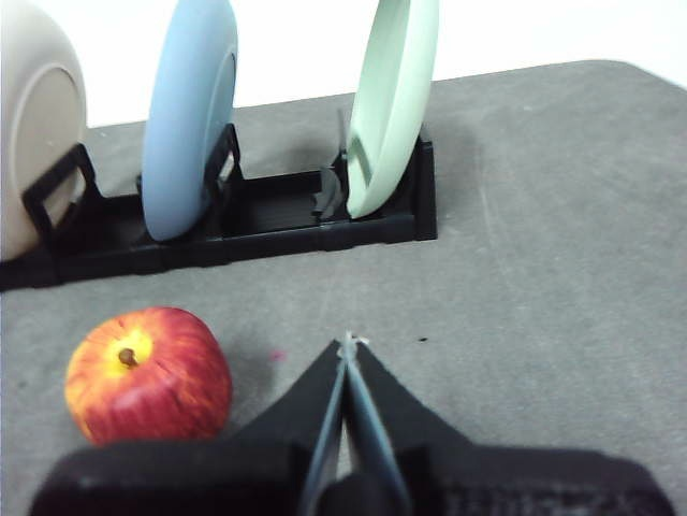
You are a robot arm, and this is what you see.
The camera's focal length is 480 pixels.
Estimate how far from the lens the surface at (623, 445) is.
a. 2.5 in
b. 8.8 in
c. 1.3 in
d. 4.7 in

b. 8.8 in

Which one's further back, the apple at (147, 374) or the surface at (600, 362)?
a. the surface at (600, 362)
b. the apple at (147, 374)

a. the surface at (600, 362)

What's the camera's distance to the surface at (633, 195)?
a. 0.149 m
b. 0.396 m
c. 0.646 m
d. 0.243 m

b. 0.396 m

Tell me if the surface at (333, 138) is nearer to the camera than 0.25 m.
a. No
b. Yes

a. No

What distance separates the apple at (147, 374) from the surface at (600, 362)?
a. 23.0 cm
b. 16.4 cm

a. 23.0 cm

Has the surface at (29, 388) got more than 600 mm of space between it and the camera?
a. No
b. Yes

a. No

